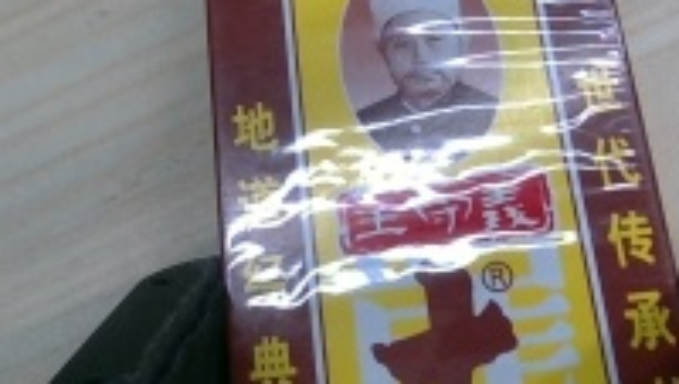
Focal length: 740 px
(1) Who's closer to the camera, the surface at x=49, y=290 or the yellow-and-red box located at x=453, y=300? Answer in a sentence.
Solution: The yellow-and-red box located at x=453, y=300 is nearer.
(2) Please give distance of the yellow-and-red box located at x=453, y=300 from the surface at x=358, y=293. Tell me briefly.
Solution: About 1.1 centimeters, straight-line.
(3) How far off is the surface at x=534, y=113 from the surface at x=49, y=290? Tell me briefly.
Solution: Around 8.4 centimeters, point to point.
(4) Verify: the surface at x=161, y=52 has smaller depth from the camera than the surface at x=534, y=113. Return a boolean.
Solution: False
(5) For this image, determine the depth of the surface at x=616, y=300. Answer in a sentence.
Solution: It's roughly 8.0 centimeters from the lens.
(6) Distance of the surface at x=558, y=358 from the lens? Tell me briefly.
Solution: Around 7.8 centimeters.
